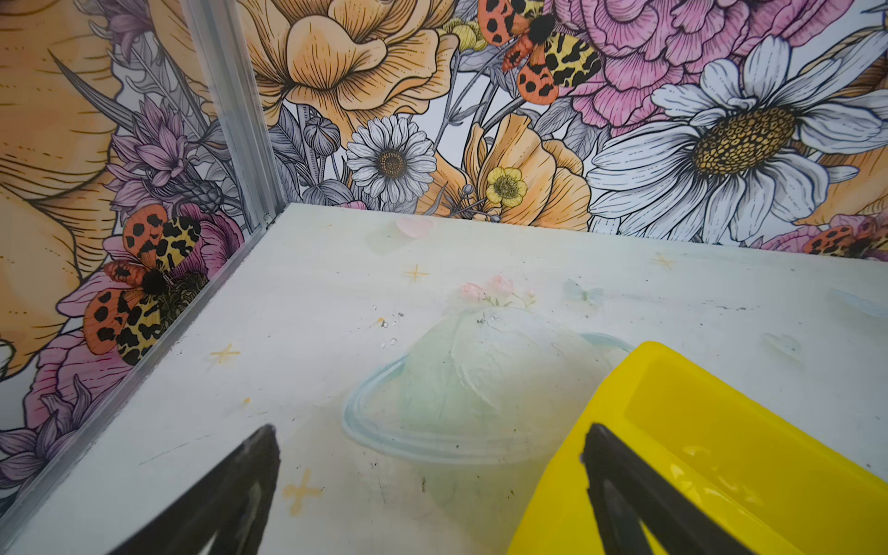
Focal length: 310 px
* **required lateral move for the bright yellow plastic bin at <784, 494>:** right
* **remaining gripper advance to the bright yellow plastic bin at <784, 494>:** 0.044m
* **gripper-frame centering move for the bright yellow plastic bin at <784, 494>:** 0.206m right, 0.104m down
